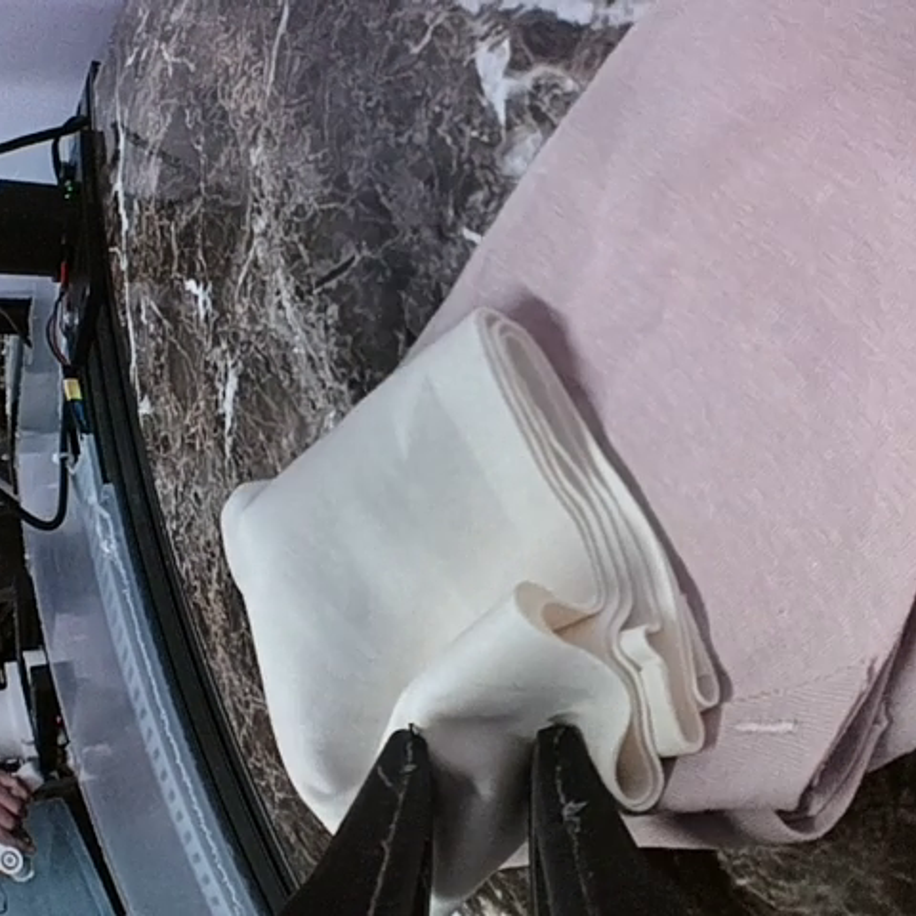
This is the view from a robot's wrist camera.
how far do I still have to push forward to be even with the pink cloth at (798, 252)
8 millimetres
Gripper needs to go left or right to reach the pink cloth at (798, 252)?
right
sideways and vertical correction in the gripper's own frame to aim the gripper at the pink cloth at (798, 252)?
right by 36 millimetres; up by 80 millimetres
